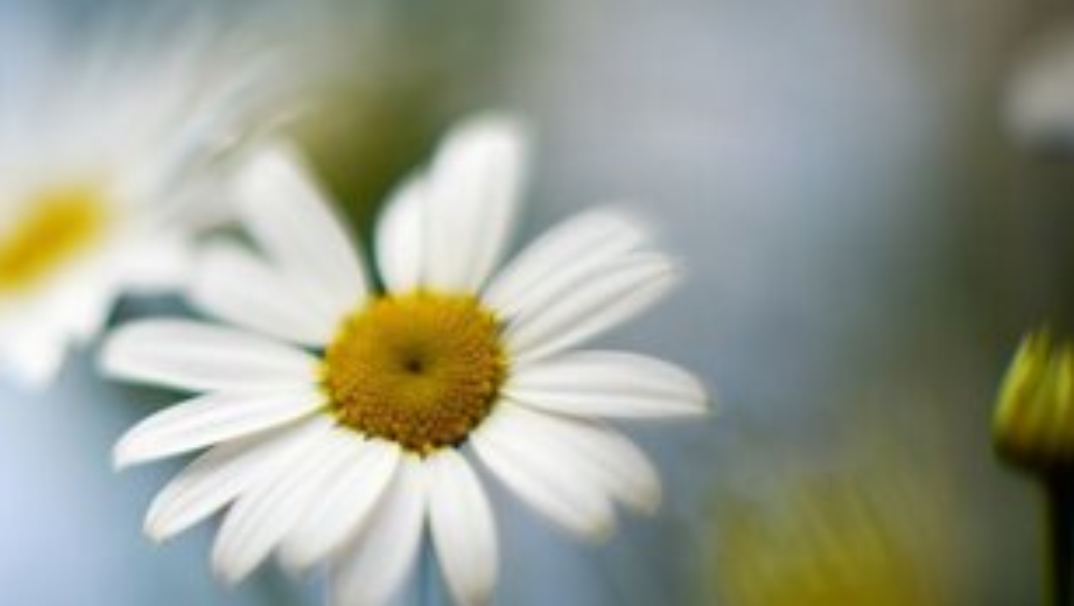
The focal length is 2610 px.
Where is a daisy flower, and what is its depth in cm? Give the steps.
Location: (404, 376)
Endpoints: (117, 446), (676, 278)
Size in the image = sqrt((676 - 117)^2 + (446 - 278)^2) = 584 px
Physical size ≈ 3.9 cm
Depth = focal length * physical size / size in the image = 2610 * 3.9 / 584 = 17.4 cm
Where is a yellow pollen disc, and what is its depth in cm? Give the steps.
Location: (414, 369)
Endpoints: (323, 387), (502, 352)
Size in the image = sqrt((502 - 323)^2 + (387 - 352)^2) = 182 px
Physical size ≈ 1.2 cm
Depth = focal length * physical size / size in the image = 2610 * 1.2 / 182 = 17.2 cm
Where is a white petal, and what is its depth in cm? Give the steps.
Location: (211, 422)
Endpoints: (113, 450), (320, 397)
Size in the image = sqrt((320 - 113)^2 + (450 - 397)^2) = 214 px
Physical size ≈ 1.4 cm
Depth = focal length * physical size / size in the image = 2610 * 1.4 / 214 = 17.1 cm
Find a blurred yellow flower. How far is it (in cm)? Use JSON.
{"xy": [830, 597], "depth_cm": 17.1}
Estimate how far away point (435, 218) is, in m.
0.188
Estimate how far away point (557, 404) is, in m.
0.168
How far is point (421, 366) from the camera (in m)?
0.175
